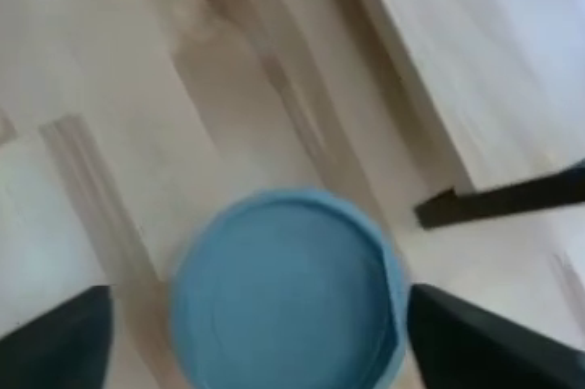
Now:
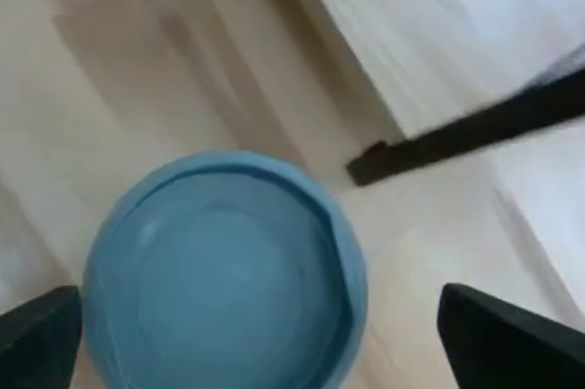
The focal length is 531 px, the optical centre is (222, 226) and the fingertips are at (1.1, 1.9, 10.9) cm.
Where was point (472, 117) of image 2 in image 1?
[538, 180]
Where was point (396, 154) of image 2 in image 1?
[465, 204]
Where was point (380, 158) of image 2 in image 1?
[445, 207]
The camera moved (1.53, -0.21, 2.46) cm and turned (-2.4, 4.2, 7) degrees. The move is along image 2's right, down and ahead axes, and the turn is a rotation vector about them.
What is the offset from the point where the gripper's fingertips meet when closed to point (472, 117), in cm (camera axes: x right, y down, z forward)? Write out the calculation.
Match in image 1: (538, 180)
Lens distortion: small, but the point shifts too little to triangulate reliably
Depth ≈ 13.8 cm
Right of the camera = (x − centre x) × depth ÷ focal length = (472 − 222) × 13.8 ÷ 531 = 6.5 cm
Down from the camera = (y − centre y) × depth ÷ focal length = (117 − 226) × 13.8 ÷ 531 = -2.8 cm
Offset = (right, down, depth) − fingertips = (6.5, -2.8, 13.8) − (1.1, 1.9, 10.9) = (5.4, -4.7, 2.9) cm
Would closing now pinch that exact spot? no
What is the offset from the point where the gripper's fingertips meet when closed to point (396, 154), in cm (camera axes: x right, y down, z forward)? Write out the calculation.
Match in image 1: (465, 204)
Lens distortion: small
Corrected for the turn = (465, 204) rotated by (2.4, -4.2, -7) degrees = (415, 156)
Parallax in x = 415 − 396 = 19 px
Pixels from centre = 415 − 222 = 193 px
Depth = (focal length × move right − pixels from centre × move ahead) ÷ parallax = (531 × 1.53 − 193 × 2.46) ÷ 19 = (812.43 − 474.78) ÷ 19 = 337.65 ÷ 19 = 17.8 cm
Right of the camera = (x − centre x) × depth ÷ focal length = (396 − 222) × 17.8 ÷ 531 = 5.8 cm
Down from the camera = (y − centre y) × depth ÷ focal length = (154 − 226) × 17.8 ÷ 531 = -2.4 cm
Offset = (right, down, depth) − fingertips = (5.8, -2.4, 17.8) − (1.1, 1.9, 10.9) = (4.7, -4.3, 6.9) cm
Would closing now pinch that exact spot? no
